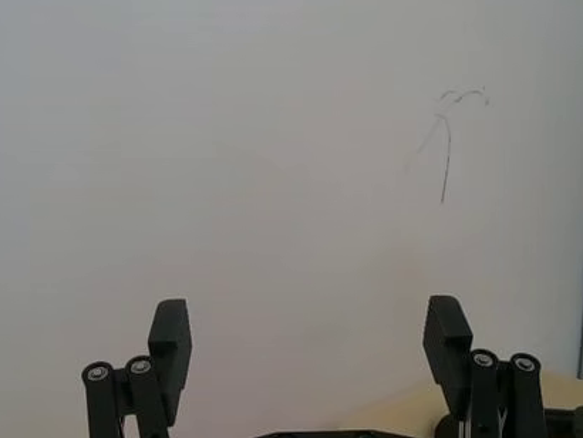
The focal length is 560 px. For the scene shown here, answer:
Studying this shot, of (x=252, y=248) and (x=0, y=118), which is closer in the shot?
(x=0, y=118)

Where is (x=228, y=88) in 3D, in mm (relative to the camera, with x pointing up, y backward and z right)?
(117, -516, -57)

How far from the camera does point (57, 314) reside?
16.29 inches

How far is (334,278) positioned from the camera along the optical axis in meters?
0.654

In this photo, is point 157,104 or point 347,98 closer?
point 157,104

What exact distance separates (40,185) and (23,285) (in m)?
0.072

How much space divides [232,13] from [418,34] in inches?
11.79

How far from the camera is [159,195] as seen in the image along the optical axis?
475mm

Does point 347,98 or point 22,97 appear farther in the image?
point 347,98

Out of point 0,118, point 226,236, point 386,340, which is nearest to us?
point 0,118

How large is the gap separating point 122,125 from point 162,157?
43mm

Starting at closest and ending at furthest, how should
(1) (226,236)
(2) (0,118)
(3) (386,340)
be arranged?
1. (2) (0,118)
2. (1) (226,236)
3. (3) (386,340)

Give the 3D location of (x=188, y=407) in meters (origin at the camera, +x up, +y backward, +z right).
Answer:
(-0.172, -0.501, -0.094)

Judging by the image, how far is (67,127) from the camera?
0.415 m

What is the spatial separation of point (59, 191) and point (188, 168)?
0.379 ft

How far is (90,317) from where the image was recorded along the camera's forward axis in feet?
1.412

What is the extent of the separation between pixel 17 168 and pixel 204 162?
15.9 cm

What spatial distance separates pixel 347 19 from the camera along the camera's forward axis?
0.620 metres

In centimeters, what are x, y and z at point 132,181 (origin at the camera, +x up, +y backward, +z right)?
(3.0, -45.6, -12.8)

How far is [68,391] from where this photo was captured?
1.395 feet

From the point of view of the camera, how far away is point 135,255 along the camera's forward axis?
1.500 feet

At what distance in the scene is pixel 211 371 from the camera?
1.700 ft

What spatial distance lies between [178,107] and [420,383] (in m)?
0.544
